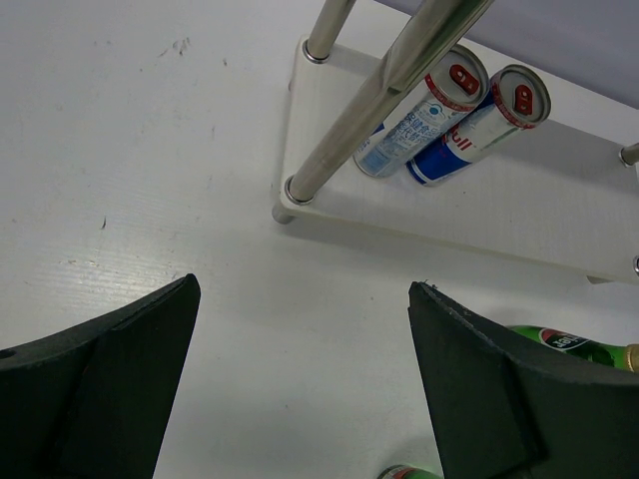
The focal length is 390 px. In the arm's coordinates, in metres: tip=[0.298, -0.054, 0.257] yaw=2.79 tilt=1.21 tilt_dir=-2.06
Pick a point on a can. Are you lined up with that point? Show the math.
Can: at (515, 105)
Going straight down, the gripper lands at: (222, 332)
Offset right in the image ≈ 0.180 m
Offset up in the image ≈ 0.162 m
Image right, in the arm's axes = (cos(yaw), sin(yaw)) = (cos(2.79), sin(2.79)) = (-0.939, 0.344)
Image up, in the arm's axes = (-sin(yaw), cos(yaw)) = (-0.344, -0.939)
Move = offset right · image right + offset up · image up = 0.180 · (-0.939, 0.344) + 0.162 · (-0.344, -0.939) = (-0.225, -0.090) m
Goal = tip + move = (0.298, -0.054) + (-0.225, -0.090) = (0.073, -0.144) m
Distance to move = √((-0.225)² + (-0.090)²) = 0.242 m
Lined up (within 0.02 m)? 0.242 ≥ 0.02, so no
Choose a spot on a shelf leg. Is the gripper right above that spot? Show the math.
Shelf leg: at (440, 22)
Going straight down, the gripper lands at: (222, 332)
Offset right in the image ≈ 0.047 m
Offset up in the image ≈ 0.112 m
Image right, in the arm's axes = (cos(yaw), sin(yaw)) = (cos(2.79), sin(2.79)) = (-0.939, 0.344)
Image up, in the arm's axes = (-sin(yaw), cos(yaw)) = (-0.344, -0.939)
Move = offset right · image right + offset up · image up = 0.047 · (-0.939, 0.344) + 0.112 · (-0.344, -0.939) = (-0.083, -0.089) m
Goal = tip + move = (0.298, -0.054) + (-0.083, -0.089) = (0.215, -0.143) m
Distance to move = √((-0.083)² + (-0.089)²) = 0.122 m
Lined up (within 0.02 m)? 0.122 ≥ 0.02, so no
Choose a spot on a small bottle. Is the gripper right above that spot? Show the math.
Small bottle: at (617, 356)
Going straight down, the gripper lands at: (222, 332)
Offset right in the image ≈ 0.291 m
Offset up in the image ≈ -0.019 m
Image right, in the arm's axes = (cos(yaw), sin(yaw)) = (cos(2.79), sin(2.79)) = (-0.939, 0.344)
Image up, in the arm's axes = (-sin(yaw), cos(yaw)) = (-0.344, -0.939)
Move = offset right · image right + offset up · image up = 0.291 · (-0.939, 0.344) + (-0.019) · (-0.344, -0.939) = (-0.267, 0.118) m
Goal = tip + move = (0.298, -0.054) + (-0.267, 0.118) = (0.031, 0.064) m
Distance to move = √((-0.267)² + 0.118²) = 0.292 m
Lined up (within 0.02 m)? 0.292 ≥ 0.02, so no
